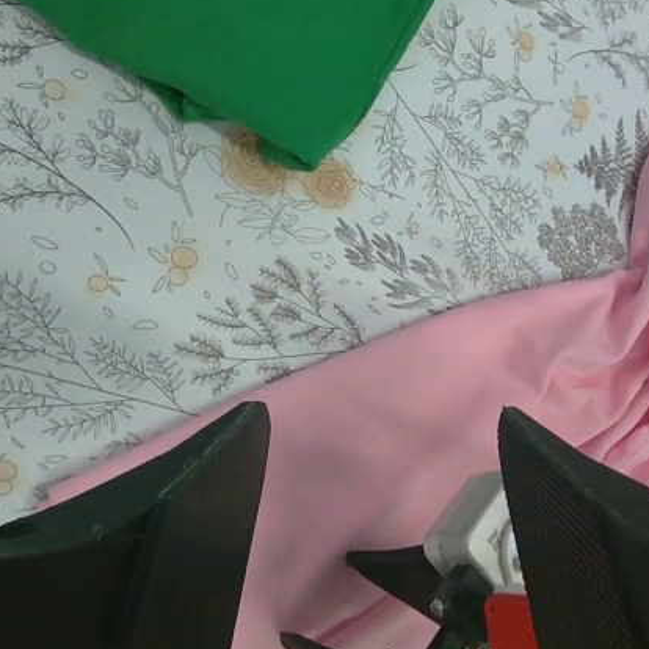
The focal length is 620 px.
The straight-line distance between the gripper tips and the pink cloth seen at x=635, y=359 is 12.9 inches.
